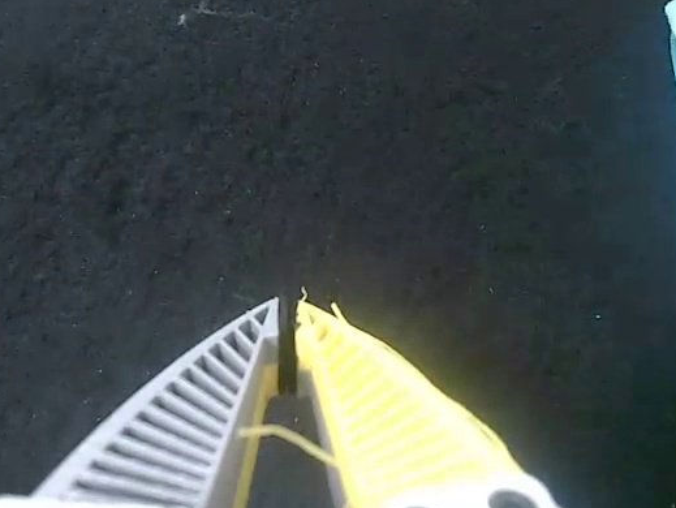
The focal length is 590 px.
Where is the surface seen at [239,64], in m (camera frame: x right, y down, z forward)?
(-0.043, -0.083, 0.256)

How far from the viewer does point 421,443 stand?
92mm

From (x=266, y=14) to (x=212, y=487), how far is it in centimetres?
23.5

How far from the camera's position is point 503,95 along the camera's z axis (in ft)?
0.792

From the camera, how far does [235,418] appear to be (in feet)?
0.318

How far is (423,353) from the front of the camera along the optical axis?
191 mm

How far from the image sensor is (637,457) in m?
0.172

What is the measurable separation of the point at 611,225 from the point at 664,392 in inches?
2.35

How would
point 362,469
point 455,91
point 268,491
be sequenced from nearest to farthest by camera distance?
point 362,469 < point 268,491 < point 455,91

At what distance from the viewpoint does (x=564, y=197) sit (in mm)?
216

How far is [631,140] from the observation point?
228 millimetres

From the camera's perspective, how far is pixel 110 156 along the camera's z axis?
0.777ft

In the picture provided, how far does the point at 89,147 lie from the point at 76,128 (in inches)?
0.50

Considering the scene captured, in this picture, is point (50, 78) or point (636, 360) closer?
point (636, 360)

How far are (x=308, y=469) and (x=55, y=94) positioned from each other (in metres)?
0.188

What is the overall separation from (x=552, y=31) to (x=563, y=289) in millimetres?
128

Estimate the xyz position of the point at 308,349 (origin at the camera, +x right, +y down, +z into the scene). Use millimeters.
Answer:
(-6, 19, 121)

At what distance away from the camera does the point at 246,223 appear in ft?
0.717

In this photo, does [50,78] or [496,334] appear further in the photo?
[50,78]

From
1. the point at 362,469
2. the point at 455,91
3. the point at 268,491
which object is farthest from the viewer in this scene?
the point at 455,91

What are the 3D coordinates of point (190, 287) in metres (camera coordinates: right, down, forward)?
(-0.051, 0.011, 0.207)

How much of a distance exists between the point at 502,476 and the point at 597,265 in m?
0.140

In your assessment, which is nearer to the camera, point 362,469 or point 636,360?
point 362,469
